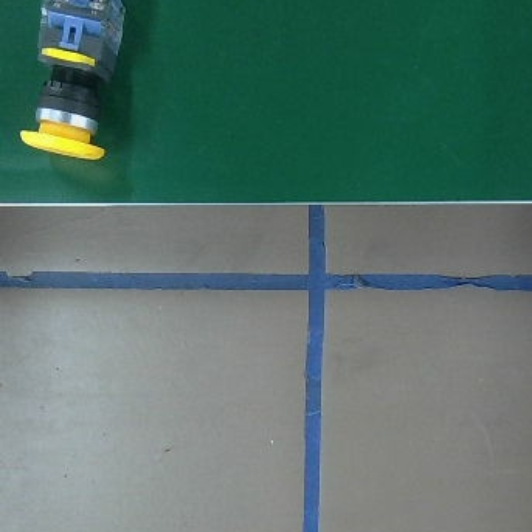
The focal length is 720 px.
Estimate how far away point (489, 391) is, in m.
0.459
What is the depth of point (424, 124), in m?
0.360
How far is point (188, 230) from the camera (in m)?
0.440
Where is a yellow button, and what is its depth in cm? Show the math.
Location: (72, 84)
Edges: (44, 62), (112, 73)
Span in pixels = sqrt((112 - 44)**2 + (73 - 62)**2) = 69 px
Physical span ~ 3.1 cm
Depth = focal length * physical span / span in pixels = 720 * 3.1 / 69 = 32.3 cm
